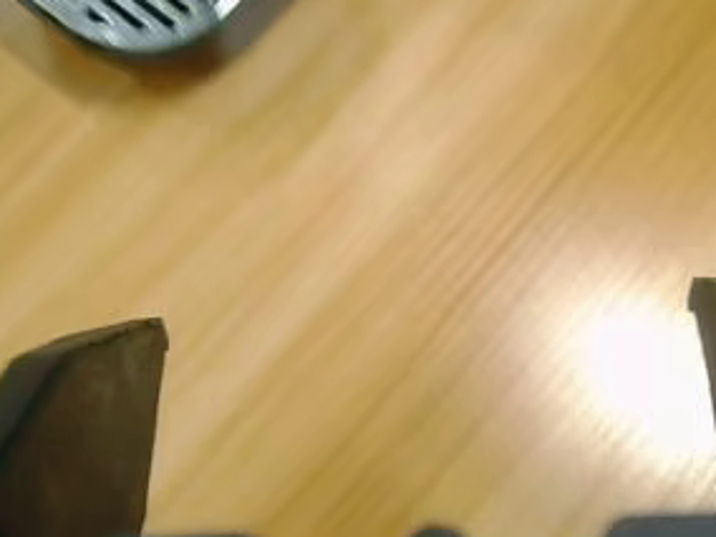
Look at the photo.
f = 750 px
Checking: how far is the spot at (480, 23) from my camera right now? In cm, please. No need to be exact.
25

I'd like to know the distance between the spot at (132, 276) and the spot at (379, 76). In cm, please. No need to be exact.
10

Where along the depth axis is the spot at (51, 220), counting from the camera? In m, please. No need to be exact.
0.24

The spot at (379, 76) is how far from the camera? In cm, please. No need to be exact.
25

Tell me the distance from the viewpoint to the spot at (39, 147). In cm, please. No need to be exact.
24

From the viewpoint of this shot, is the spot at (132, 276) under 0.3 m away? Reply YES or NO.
YES

